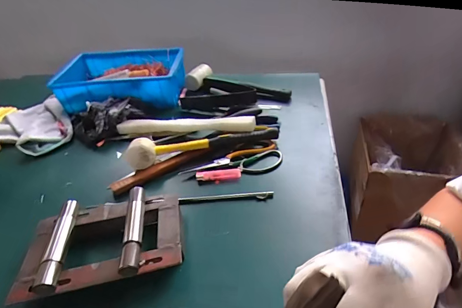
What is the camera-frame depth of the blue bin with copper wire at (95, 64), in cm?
78.9
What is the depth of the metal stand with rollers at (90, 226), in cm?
41.5
